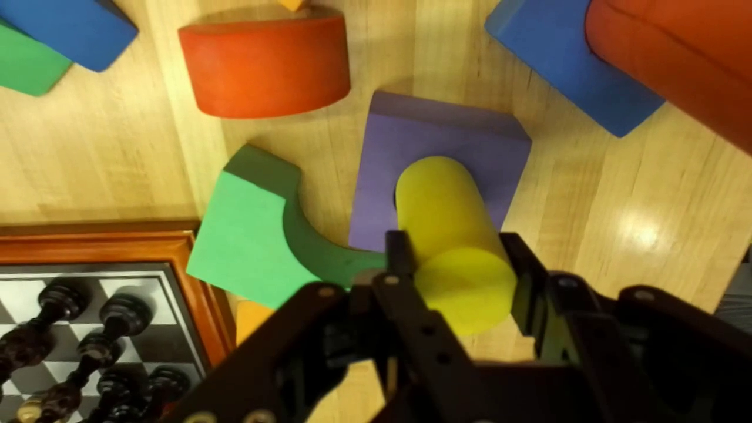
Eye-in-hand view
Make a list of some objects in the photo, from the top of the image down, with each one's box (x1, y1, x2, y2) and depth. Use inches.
- blue block: [485, 0, 664, 137]; 6.8 in
- blue block: [0, 0, 138, 72]; 8.3 in
- red cylinder block: [586, 0, 752, 154]; 4.1 in
- orange block: [179, 14, 351, 119]; 7.3 in
- green block: [0, 19, 71, 96]; 8.6 in
- purple square block: [348, 92, 531, 251]; 7.8 in
- green block: [187, 145, 385, 308]; 9.2 in
- chess board: [0, 263, 209, 423]; 12.1 in
- dark wooden chess piece: [0, 283, 89, 386]; 9.9 in
- dark wooden chess piece: [37, 294, 153, 423]; 11.0 in
- dark wooden chess piece: [140, 366, 190, 423]; 12.6 in
- dark wooden chess piece: [84, 370, 139, 423]; 12.7 in

